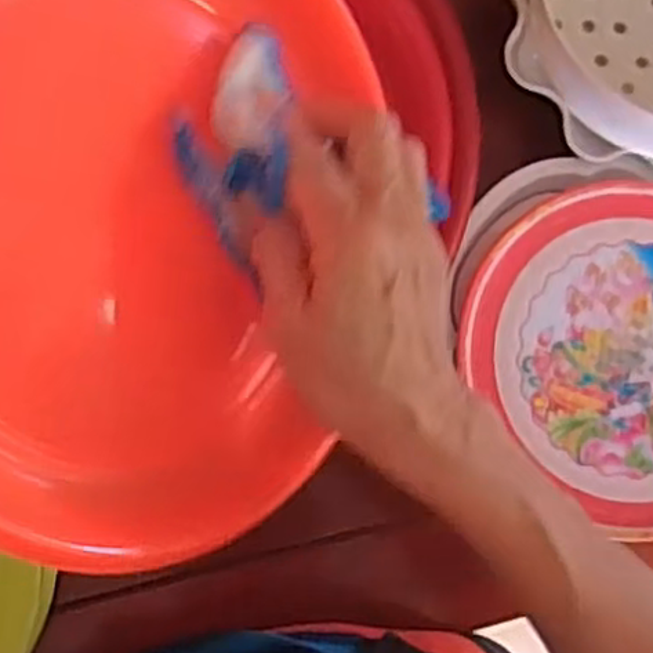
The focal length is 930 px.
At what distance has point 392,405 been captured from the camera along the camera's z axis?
1.053 feet

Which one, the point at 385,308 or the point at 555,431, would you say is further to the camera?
the point at 555,431

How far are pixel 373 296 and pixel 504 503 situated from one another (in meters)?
0.086

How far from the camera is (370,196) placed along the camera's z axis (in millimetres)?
333

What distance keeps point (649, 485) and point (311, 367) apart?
21.7 cm

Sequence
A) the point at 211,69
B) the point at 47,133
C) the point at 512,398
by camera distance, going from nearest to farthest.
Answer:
the point at 47,133 < the point at 211,69 < the point at 512,398

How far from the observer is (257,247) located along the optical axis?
1.133ft

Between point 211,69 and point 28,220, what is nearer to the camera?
point 28,220

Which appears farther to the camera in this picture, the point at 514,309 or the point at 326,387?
the point at 514,309

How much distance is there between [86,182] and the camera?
0.316 metres

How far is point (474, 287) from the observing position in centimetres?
45.8

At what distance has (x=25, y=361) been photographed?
1.005 ft

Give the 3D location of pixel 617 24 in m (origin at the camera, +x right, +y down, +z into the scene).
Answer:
(0.151, -0.156, 0.486)

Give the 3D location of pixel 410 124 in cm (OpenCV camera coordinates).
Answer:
(4.2, -10.0, 46.4)

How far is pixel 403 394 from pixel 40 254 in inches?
5.18

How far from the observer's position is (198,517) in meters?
0.345

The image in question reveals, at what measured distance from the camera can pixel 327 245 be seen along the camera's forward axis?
1.064 feet

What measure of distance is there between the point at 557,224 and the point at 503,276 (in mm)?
38

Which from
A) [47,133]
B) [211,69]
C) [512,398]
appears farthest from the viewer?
[512,398]

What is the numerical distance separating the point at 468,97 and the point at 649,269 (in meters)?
0.126

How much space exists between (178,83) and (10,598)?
24.5 cm

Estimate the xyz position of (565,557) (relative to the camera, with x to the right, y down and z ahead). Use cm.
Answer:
(8.3, 8.1, 32.5)

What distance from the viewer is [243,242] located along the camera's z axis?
1.154ft
